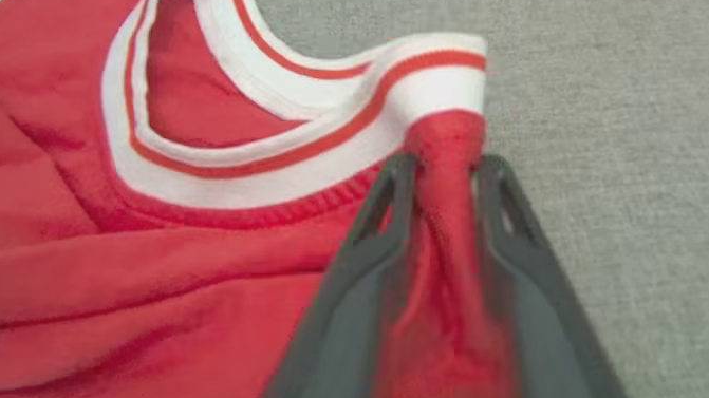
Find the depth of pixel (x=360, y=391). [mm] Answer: About 67 mm.
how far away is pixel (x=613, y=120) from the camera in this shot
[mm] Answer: Around 142 mm.
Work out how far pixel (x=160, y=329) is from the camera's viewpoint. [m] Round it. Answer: Its depth is about 0.12 m.
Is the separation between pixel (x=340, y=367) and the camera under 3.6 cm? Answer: No
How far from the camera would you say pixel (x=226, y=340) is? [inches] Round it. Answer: Somewhere near 5 in.
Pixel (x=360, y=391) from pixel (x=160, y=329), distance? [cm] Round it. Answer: Approximately 7 cm.
